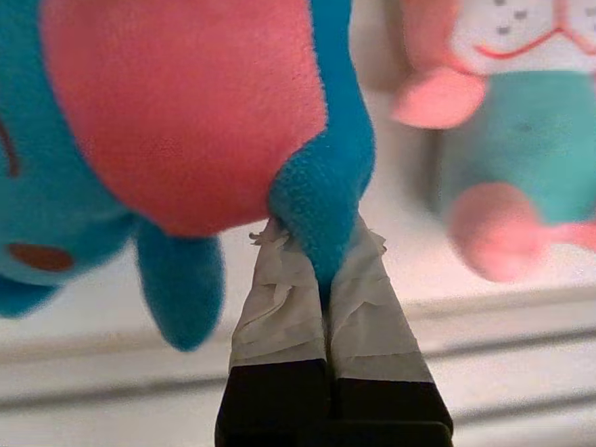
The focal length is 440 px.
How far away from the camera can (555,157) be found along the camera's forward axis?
0.227 meters

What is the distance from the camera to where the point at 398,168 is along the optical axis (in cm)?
27.4

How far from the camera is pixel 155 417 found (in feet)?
0.803

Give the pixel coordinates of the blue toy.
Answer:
(107, 120)

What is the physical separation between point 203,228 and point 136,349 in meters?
0.159

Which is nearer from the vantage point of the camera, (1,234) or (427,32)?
(1,234)

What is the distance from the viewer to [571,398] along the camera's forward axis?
30.1cm

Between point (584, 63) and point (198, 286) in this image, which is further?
point (584, 63)

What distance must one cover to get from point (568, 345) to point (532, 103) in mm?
171

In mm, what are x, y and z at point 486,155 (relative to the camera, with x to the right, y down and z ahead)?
(96, -35, 233)

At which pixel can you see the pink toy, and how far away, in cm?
(533,127), 23.0 cm

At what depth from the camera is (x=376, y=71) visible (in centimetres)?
27.0

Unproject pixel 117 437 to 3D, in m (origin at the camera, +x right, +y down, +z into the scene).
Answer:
(-0.103, 0.122, 0.240)

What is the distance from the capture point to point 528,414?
0.964ft

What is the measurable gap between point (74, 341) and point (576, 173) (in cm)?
27.8

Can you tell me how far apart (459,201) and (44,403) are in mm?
249

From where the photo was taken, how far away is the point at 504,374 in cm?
29.2

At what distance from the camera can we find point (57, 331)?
235 millimetres

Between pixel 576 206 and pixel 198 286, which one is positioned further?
pixel 576 206
